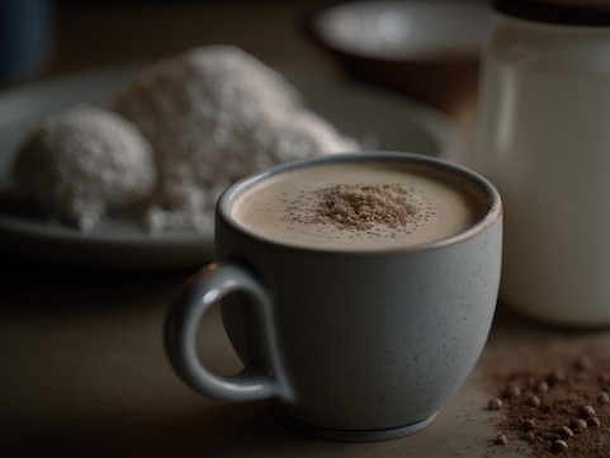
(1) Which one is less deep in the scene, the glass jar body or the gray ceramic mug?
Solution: The gray ceramic mug is in front.
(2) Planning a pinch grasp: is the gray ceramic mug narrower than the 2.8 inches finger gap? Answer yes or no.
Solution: no
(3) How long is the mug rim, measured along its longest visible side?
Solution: I'd say 3.7 inches.
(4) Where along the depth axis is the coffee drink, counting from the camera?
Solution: About 20.3 inches from the camera.
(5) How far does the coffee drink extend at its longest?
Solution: Probably 3.3 inches.
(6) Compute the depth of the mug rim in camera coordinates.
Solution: 21.9 inches from the camera.
